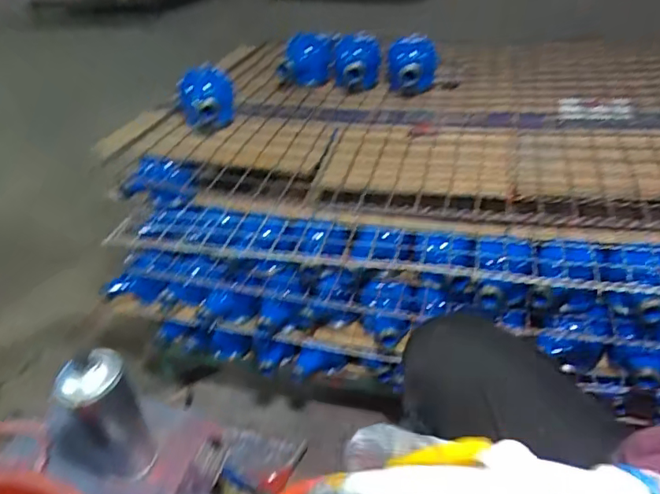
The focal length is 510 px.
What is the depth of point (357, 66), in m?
0.905
